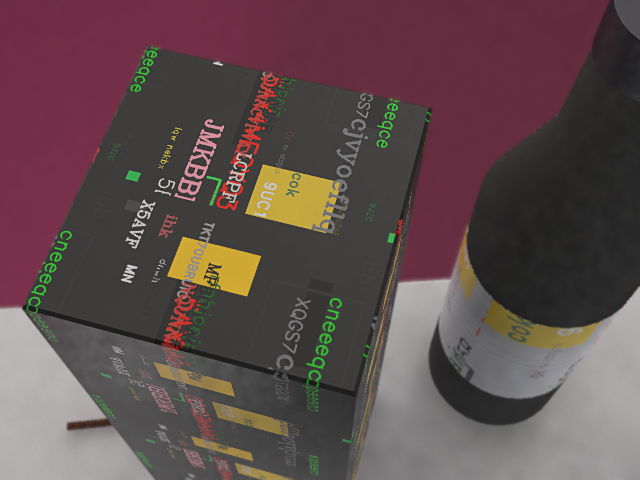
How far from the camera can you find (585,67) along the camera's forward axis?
0.689ft

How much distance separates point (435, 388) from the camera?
386 millimetres

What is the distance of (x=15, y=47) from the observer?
1.558 m

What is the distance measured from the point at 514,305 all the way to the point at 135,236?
0.141 m

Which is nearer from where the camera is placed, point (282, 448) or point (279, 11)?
point (282, 448)

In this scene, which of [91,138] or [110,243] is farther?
[91,138]

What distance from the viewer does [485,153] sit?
1448 mm

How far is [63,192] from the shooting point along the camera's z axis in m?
1.410

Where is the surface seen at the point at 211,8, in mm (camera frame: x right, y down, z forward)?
(-206, -440, 1603)

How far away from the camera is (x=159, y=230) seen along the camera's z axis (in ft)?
0.593

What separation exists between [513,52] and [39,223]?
89.2 cm

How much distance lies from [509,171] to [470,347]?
9.0 cm

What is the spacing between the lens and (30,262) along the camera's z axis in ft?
4.424

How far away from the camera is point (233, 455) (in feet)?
0.787

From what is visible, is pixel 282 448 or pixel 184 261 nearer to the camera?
pixel 184 261

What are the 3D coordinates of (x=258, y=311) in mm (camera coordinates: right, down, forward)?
(-13, 15, 172)

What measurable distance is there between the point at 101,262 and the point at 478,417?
0.239 m
